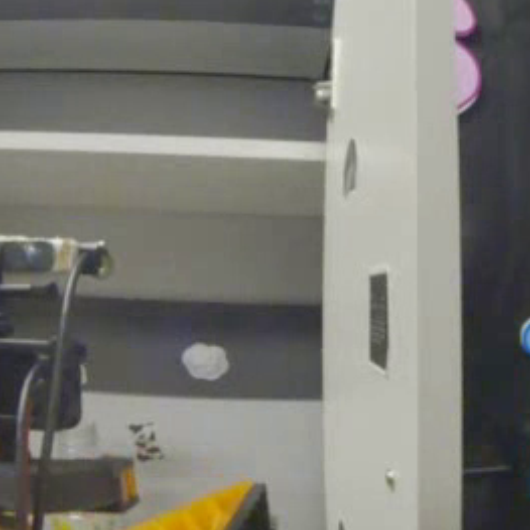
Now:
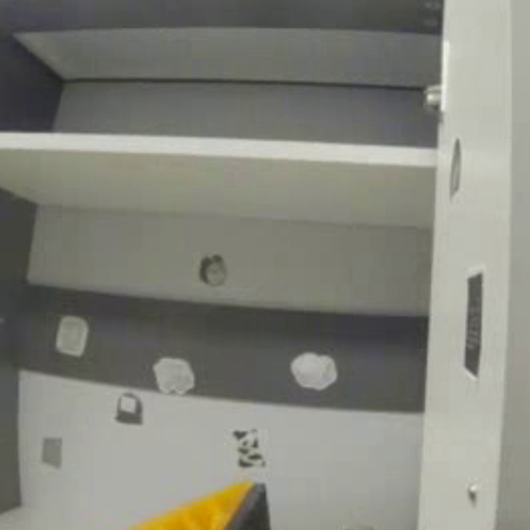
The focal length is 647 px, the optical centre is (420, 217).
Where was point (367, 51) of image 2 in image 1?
[253, 43]
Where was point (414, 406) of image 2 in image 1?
[310, 393]
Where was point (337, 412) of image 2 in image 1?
[231, 401]
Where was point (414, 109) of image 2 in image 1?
[300, 102]
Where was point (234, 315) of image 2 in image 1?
[121, 308]
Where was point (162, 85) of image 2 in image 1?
[45, 76]
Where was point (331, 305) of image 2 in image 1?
[217, 295]
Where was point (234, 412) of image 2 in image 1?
[128, 405]
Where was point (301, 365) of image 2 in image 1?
[192, 356]
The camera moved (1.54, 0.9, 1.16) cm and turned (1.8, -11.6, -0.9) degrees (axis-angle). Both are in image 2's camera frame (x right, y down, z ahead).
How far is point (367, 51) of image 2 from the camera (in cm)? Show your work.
In image 1: (253, 43)
Lens distortion: too large to triangulate
Estimated depth: about 65.7 cm
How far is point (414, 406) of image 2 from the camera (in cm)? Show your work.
In image 1: (310, 393)
Lens distortion: too large to triangulate
Estimated depth: about 76.6 cm
